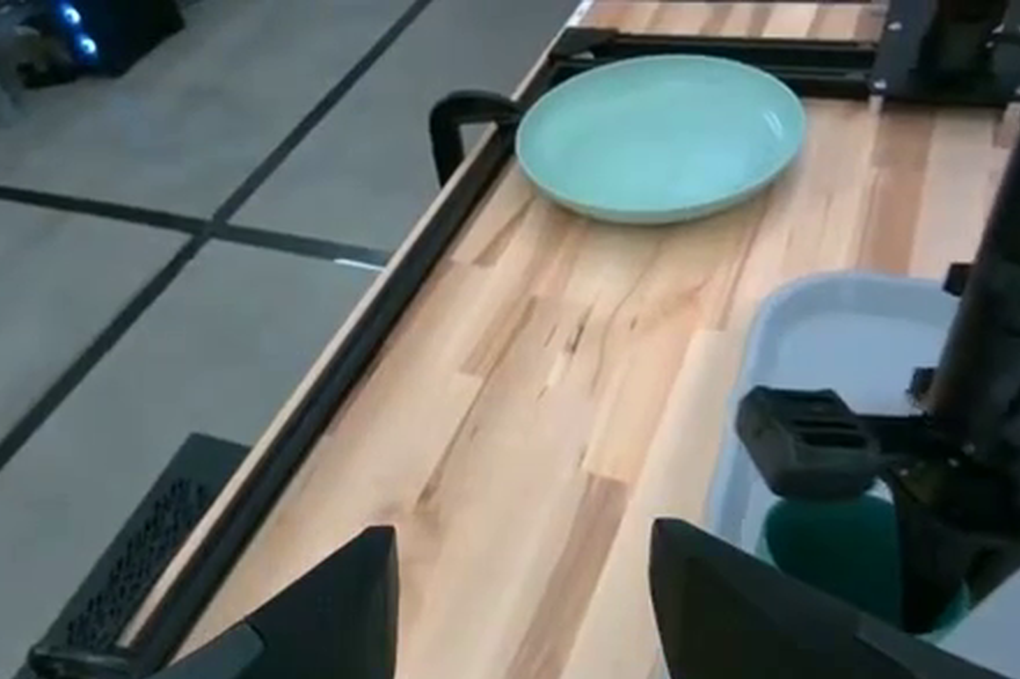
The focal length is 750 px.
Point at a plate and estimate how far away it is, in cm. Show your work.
Pixel: (664, 135)
Edge pixels: (520, 159), (802, 119)
Size in pixels = sqrt((802 - 520)^2 + (159 - 119)^2) = 285 px
Real size: about 24.7 cm
Depth = focal length * real size / size in pixels = 750 * 24.7 / 285 = 65.0 cm
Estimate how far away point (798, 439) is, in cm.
25.8
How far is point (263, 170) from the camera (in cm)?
259.9
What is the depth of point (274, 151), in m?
2.669
